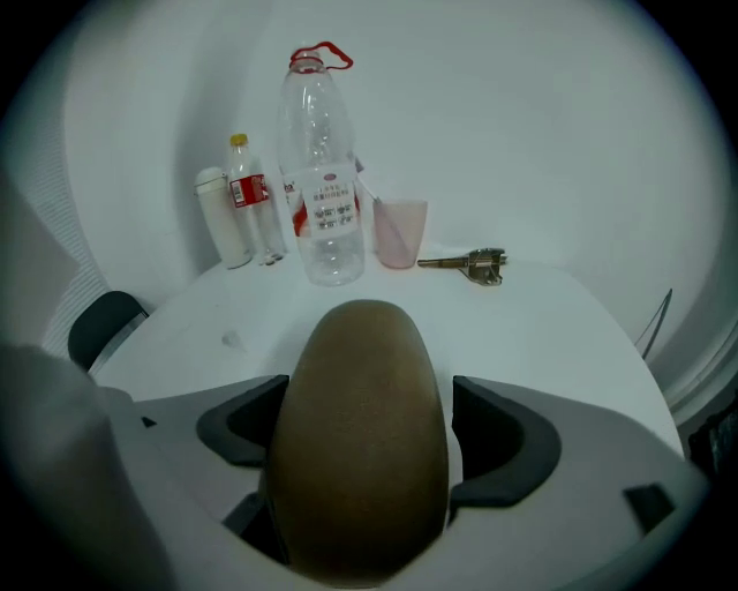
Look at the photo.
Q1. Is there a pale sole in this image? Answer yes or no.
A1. No

Q2. How far does the camera sit from the spot at (496, 167) (cm)?
A2. 19.8

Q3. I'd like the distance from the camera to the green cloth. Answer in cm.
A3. Not in this picture

Q4. Range to the pink cup (cm)?
A4. 23.4

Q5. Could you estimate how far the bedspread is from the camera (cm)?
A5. No bedspread in view

